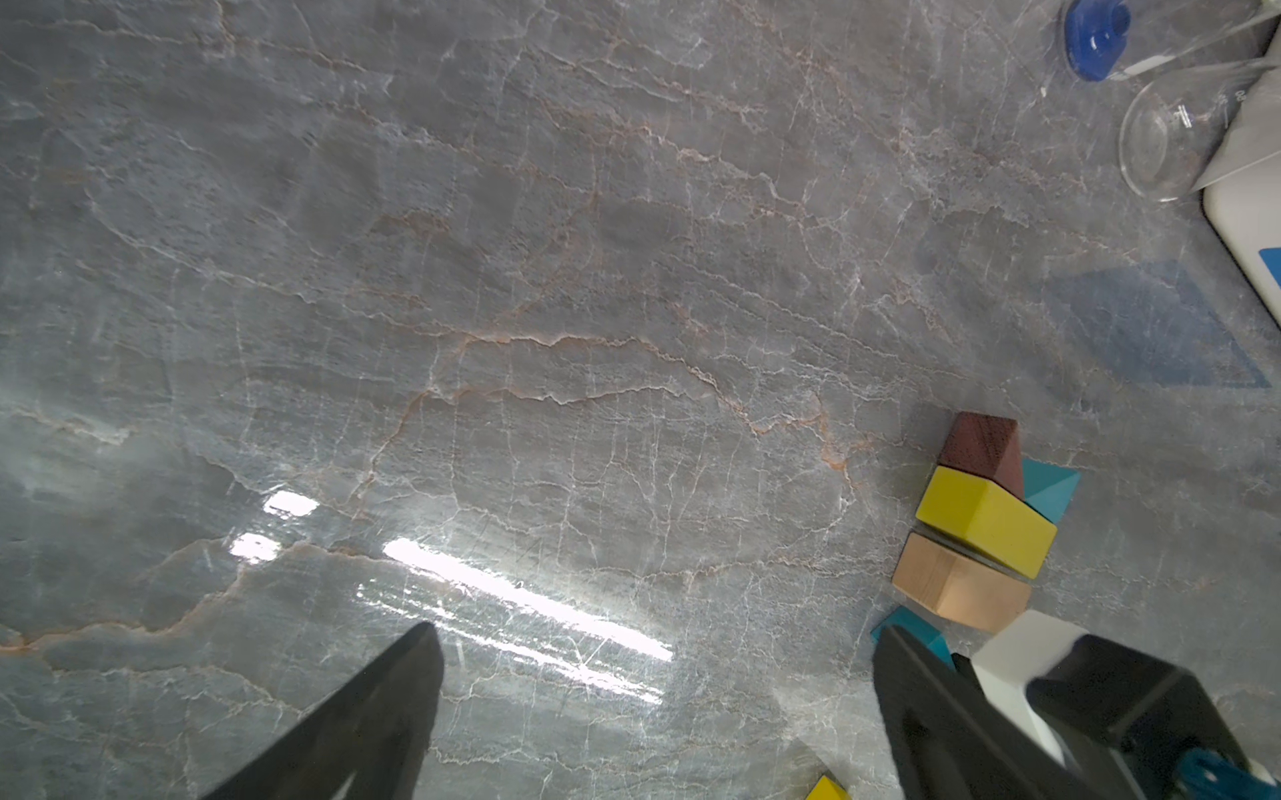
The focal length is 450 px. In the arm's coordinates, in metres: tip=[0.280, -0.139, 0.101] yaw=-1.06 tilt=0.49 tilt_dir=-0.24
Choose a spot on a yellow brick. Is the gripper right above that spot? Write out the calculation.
Yellow brick: at (971, 509)
Spot straight below the gripper: (574, 502)
Error right in the image ~ 0.186 m
Error up in the image ~ -0.016 m
Image right, in the arm's axes = (cos(yaw), sin(yaw)) = (cos(-1.06), sin(-1.06)) = (0.489, -0.872)
Image up, in the arm's axes = (-sin(yaw), cos(yaw)) = (0.872, 0.489)
Move = error right * image right + error up * image up = 0.186 * (0.489, -0.872) + (-0.016) * (0.872, 0.489) = (0.077, -0.170) m
Goal = tip + move = (0.280, -0.139) + (0.077, -0.170) = (0.357, -0.309) m
Length of the move = sqrt(0.077**2 + (-0.170)**2) = 0.187 m
Lined up (within 0.02 m)? 0.187 >= 0.02, so no
